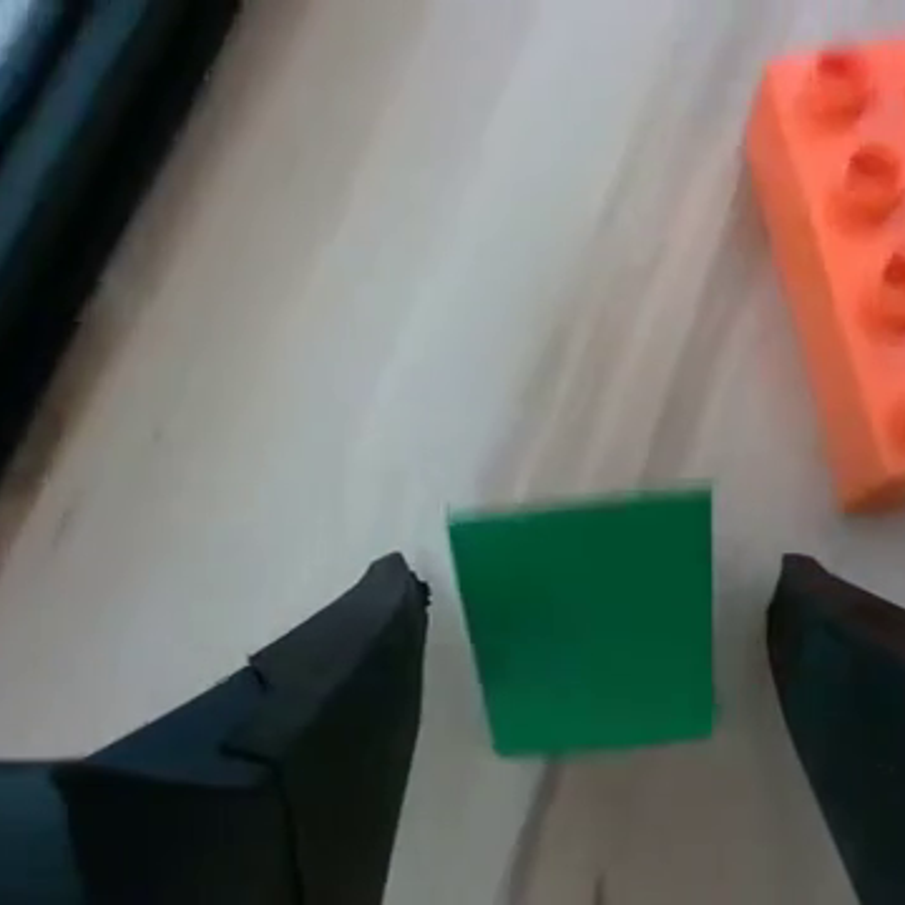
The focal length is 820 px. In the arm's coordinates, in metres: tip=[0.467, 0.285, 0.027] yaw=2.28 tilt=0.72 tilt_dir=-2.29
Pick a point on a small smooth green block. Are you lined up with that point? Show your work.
Small smooth green block: pixel (589, 619)
Going straight down, the gripper lands at: (592, 602)
Gap right in the picture ~ 0.000 m
Gap up in the picture ~ -0.005 m
Picture right, in the arm's axes = (cos(yaw), sin(yaw)) = (cos(2.28), sin(2.28)) = (-0.651, 0.759)
Picture up, in the arm's axes = (-sin(yaw), cos(yaw)) = (-0.759, -0.651)
Move = gap right * picture right + gap up * picture up = 0.000 * (-0.651, 0.759) + (-0.005) * (-0.759, -0.651) = (0.004, 0.003) m
New position = tip + move = (0.467, 0.285) + (0.004, 0.003) = (0.471, 0.288) m
Length of the move = sqrt(0.004**2 + 0.003**2) = 0.005 m
Lined up (within 0.02 m)? 0.005 < 0.02, so yes
